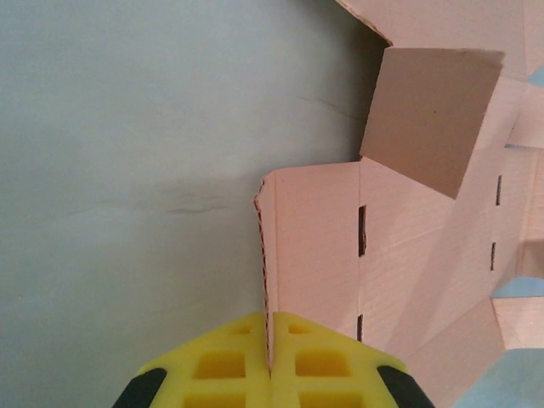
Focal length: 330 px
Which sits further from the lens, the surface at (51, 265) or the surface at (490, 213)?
surface at (490, 213)
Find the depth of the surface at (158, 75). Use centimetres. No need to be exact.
9
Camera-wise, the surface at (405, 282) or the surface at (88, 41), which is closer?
surface at (88, 41)
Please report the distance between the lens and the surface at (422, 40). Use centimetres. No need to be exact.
13
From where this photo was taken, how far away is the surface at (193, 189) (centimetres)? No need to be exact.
9
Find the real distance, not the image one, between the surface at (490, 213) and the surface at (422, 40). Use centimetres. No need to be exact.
13
